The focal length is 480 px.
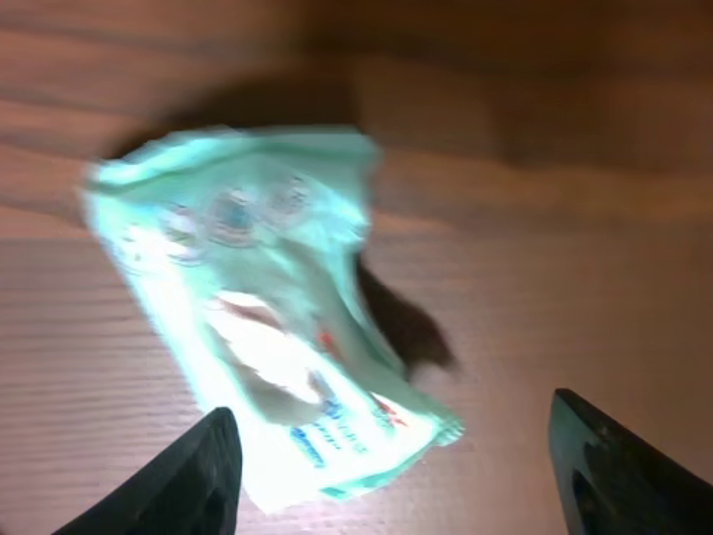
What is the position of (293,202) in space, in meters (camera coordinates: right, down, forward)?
(-0.017, -0.017, 0.131)

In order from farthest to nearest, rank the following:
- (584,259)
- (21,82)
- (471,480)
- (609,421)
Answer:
(471,480) > (584,259) > (21,82) > (609,421)

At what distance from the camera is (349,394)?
0.135 metres

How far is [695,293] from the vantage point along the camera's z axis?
6.37 inches

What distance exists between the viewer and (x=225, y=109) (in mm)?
139

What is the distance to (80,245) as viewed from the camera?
14.9 cm

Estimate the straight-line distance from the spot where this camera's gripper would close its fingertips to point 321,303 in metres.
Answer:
0.049

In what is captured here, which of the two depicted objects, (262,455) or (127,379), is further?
(127,379)

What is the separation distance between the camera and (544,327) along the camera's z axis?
163mm

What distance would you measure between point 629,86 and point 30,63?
0.171 m

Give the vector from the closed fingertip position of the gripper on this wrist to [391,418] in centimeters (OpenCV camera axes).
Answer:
(0.6, 0.9, 4.3)

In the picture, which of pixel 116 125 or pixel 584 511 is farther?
pixel 116 125

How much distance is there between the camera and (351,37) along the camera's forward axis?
13.5 centimetres

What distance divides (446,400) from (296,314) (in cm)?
7.0

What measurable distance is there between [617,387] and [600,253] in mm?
53

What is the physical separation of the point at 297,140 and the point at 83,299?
0.084 metres

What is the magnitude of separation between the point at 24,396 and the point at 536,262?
0.571ft

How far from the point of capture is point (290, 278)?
132 millimetres

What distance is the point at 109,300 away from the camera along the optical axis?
0.154 m

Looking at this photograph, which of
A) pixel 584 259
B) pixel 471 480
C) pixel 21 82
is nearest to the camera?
pixel 21 82

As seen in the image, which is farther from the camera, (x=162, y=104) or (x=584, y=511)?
(x=162, y=104)

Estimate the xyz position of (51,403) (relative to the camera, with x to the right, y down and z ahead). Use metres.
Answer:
(-0.101, 0.045, 0.164)

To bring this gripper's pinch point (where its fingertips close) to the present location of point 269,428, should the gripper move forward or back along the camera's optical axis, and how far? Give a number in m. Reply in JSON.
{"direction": "forward", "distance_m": 0.043}

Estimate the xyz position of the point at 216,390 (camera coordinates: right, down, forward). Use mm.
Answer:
(-39, 34, 138)

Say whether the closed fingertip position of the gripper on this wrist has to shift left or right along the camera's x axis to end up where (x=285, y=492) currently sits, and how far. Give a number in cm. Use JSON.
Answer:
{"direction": "left", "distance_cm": 2.6}

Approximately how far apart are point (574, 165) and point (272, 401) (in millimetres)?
116

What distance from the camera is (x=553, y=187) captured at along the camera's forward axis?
0.489 feet
